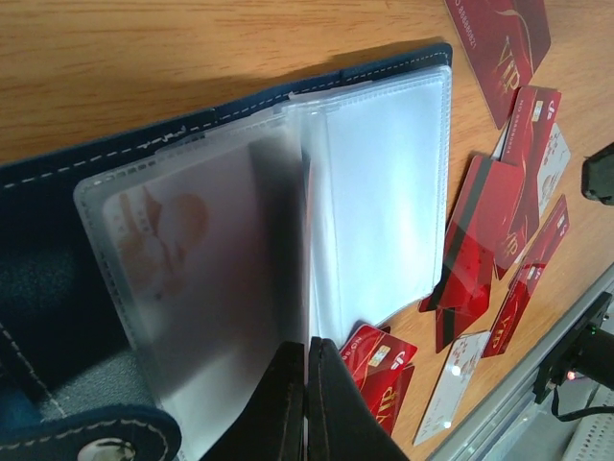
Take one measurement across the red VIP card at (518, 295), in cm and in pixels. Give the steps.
Physical span ≈ 13.6 cm
Opposite edges: (486, 357), (566, 205)
Span in pixels = √((566 − 486)² + (357 − 205)²) = 172 px
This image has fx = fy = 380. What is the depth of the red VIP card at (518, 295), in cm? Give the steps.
Distance = focal length × physical span / span in pixels = 380 × 13.6 / 172 = 30.0 cm
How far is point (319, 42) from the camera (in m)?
0.107
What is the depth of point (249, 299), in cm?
10.4
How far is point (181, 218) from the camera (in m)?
0.081
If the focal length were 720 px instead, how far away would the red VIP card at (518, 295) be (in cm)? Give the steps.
Distance = focal length × physical span / span in pixels = 720 × 13.6 / 172 = 56.9 cm
